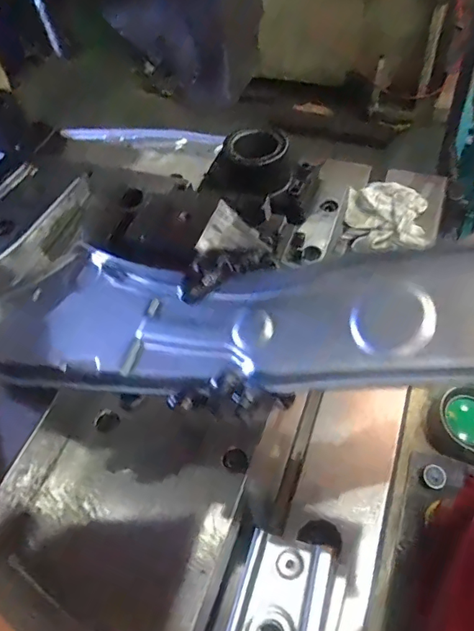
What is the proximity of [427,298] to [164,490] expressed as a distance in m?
0.301

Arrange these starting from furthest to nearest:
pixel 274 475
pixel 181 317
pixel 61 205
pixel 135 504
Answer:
pixel 274 475 > pixel 61 205 > pixel 135 504 > pixel 181 317

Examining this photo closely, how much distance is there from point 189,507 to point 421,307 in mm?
298

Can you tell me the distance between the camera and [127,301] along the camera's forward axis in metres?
0.365

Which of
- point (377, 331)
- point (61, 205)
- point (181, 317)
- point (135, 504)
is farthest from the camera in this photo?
point (61, 205)

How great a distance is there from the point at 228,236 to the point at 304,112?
2187 millimetres

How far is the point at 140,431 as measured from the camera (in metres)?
0.449

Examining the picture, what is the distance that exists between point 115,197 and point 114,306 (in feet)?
0.659

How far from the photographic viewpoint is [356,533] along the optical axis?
0.567 m

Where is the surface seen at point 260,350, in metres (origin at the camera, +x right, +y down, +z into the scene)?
(0.014, 0.021, 0.294)

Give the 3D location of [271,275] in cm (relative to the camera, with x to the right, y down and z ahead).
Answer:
(2.2, -2.6, 31.4)

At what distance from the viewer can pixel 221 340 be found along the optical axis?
30.9 cm

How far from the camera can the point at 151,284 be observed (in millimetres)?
361

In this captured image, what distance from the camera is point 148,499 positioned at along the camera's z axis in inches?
17.20

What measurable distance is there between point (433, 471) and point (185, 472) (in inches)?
13.21

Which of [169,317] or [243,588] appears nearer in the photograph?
[169,317]

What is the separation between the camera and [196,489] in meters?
0.451

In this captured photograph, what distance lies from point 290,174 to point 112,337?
309 mm

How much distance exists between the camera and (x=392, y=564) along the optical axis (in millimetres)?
556

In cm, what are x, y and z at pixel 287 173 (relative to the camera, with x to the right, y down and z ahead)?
(5.8, -16.2, 56.1)

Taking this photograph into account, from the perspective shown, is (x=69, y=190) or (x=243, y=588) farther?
(x=69, y=190)

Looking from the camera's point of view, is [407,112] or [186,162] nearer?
[186,162]

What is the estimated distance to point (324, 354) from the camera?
0.273 meters
